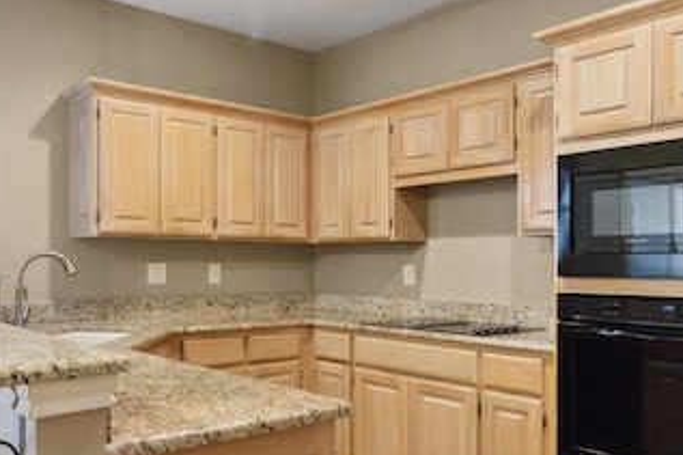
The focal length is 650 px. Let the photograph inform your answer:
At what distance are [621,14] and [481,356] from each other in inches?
57.5

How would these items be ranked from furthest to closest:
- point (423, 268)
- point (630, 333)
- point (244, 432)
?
point (423, 268)
point (630, 333)
point (244, 432)

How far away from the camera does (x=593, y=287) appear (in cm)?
269

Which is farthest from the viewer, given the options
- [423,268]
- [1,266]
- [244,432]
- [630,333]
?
[423,268]

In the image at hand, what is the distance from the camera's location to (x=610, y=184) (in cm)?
268

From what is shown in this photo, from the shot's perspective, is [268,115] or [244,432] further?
[268,115]

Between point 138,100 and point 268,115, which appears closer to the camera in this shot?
point 138,100

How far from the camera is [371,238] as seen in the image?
157 inches

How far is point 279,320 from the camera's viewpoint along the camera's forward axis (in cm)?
392

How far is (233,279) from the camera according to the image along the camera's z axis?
4247mm

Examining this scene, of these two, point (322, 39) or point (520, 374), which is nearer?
point (520, 374)

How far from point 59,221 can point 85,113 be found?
612mm

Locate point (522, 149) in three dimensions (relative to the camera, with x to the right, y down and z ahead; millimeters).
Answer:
(836, -355, 3326)

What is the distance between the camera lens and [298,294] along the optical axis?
461 centimetres

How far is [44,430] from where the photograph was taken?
3.00 feet

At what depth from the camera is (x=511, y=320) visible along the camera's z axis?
11.9 ft

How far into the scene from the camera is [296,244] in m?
4.62

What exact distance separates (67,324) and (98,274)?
1.21 ft

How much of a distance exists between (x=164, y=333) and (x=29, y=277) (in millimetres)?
857

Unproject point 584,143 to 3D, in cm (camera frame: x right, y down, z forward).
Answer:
(93, -31, 276)

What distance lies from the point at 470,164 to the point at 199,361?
1748mm

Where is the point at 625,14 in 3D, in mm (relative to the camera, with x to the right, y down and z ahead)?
(1014, -768, 2663)

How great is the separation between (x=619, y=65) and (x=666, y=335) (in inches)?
39.7
